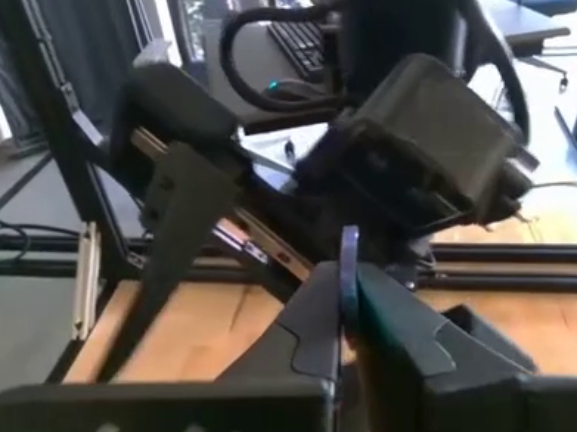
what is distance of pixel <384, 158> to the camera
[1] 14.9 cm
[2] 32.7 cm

1

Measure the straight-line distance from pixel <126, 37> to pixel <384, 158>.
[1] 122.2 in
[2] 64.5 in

1

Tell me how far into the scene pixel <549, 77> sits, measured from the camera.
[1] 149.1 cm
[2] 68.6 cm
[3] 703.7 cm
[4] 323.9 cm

4

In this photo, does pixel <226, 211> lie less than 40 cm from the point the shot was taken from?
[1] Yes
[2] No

1

